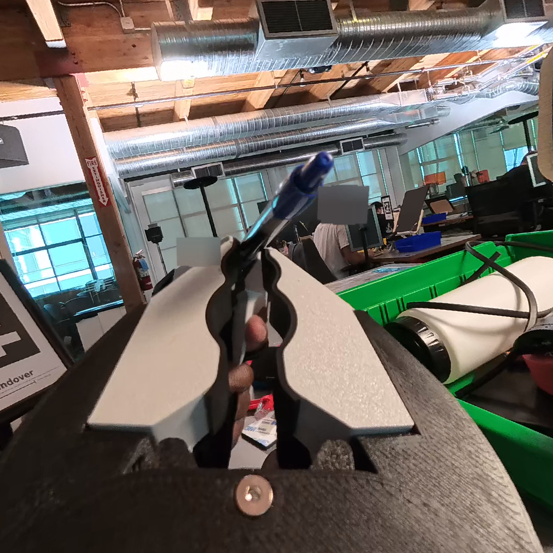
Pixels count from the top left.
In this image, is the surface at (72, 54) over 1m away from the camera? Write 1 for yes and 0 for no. 1
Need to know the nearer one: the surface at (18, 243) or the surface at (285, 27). The surface at (285, 27)
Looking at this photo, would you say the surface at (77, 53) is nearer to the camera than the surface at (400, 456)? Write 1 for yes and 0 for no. 0
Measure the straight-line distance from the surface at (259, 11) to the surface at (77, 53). 1.61m
